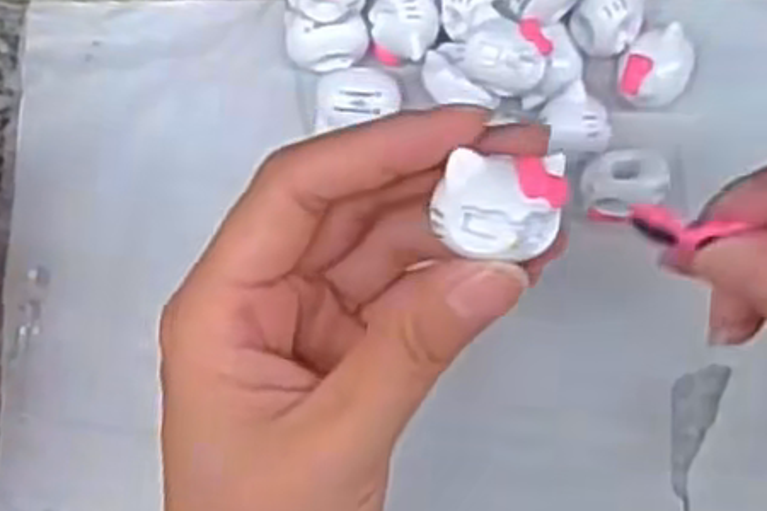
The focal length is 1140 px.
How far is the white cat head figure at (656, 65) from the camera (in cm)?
34.2
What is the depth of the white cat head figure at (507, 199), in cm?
22.3
